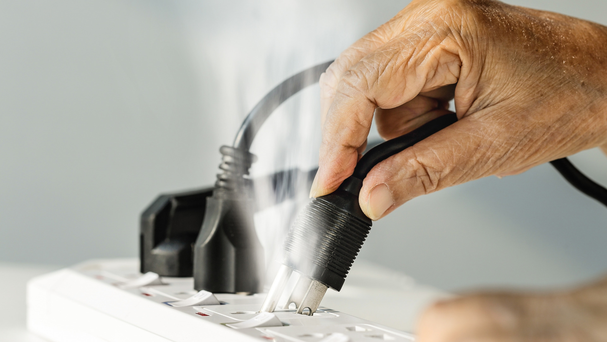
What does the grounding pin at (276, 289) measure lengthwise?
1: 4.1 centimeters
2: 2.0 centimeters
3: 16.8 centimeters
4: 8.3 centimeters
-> 2
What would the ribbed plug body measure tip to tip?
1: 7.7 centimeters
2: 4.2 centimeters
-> 2
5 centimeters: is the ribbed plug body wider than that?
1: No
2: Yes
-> 1
